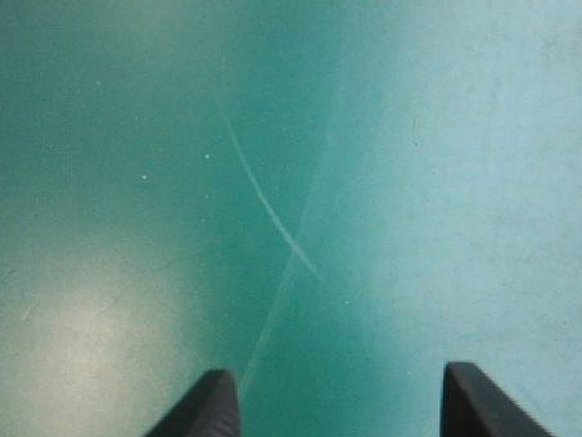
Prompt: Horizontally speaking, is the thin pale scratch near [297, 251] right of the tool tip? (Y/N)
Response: N

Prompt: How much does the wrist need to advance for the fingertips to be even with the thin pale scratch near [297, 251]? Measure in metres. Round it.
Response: 0.15

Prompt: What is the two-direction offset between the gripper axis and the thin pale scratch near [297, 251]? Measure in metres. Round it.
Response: 0.02 to the left / 0.03 down

